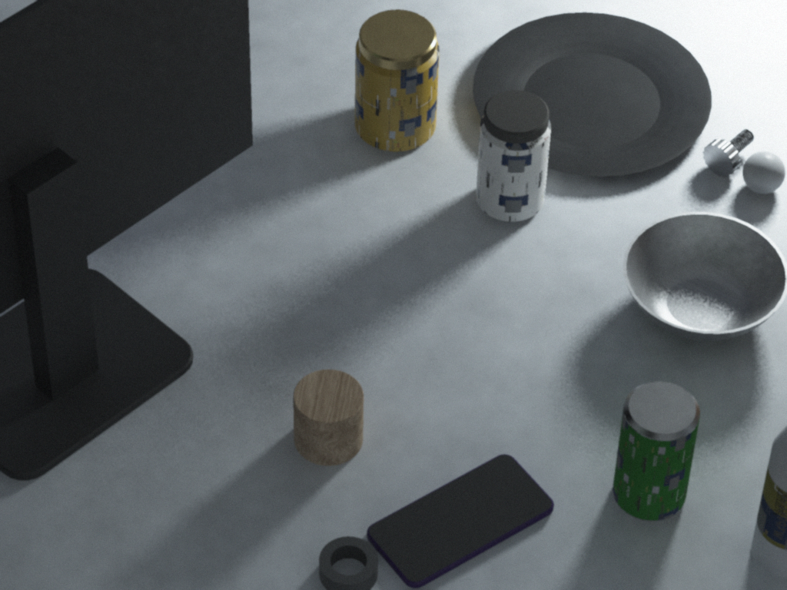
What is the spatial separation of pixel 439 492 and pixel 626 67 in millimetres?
602

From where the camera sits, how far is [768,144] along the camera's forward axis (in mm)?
2573

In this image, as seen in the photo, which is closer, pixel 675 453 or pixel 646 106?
pixel 675 453

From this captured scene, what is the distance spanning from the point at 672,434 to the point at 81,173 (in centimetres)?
55.9

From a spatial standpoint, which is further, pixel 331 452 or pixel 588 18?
pixel 588 18

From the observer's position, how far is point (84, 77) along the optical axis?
6.986ft

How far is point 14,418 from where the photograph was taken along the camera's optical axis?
7.547 ft

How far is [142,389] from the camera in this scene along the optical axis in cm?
232.6

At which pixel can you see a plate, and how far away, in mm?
(602, 90), 2617 mm

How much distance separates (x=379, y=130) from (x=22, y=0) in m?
0.444

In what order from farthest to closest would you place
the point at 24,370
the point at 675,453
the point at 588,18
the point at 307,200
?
the point at 588,18
the point at 307,200
the point at 24,370
the point at 675,453

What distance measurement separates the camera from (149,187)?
228.9 cm

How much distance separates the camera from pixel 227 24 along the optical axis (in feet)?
7.346

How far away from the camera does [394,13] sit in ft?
8.221

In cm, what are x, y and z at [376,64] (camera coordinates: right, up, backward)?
(-1.7, 22.5, -247.3)

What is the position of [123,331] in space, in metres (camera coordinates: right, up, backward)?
(-0.254, -0.034, -2.373)

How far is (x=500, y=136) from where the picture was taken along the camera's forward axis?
2408 millimetres

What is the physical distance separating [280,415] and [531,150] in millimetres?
355
